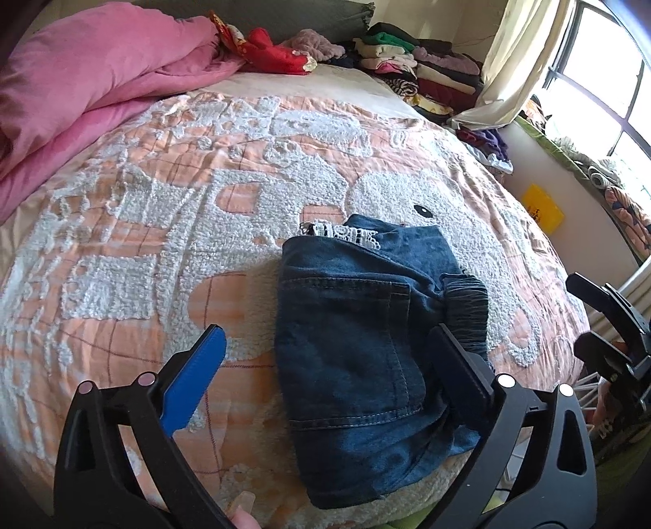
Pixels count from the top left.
Comparing how far point (159, 191) and point (285, 53) are from the camera, the farther is point (285, 53).
Comparing how far point (433, 104) and point (284, 128) are from the camera, the farther is point (433, 104).
Comparing how far point (506, 287) and point (370, 386) are from the camera, the farther is point (506, 287).
From the lens, point (485, 132) is about 124.3 cm away.
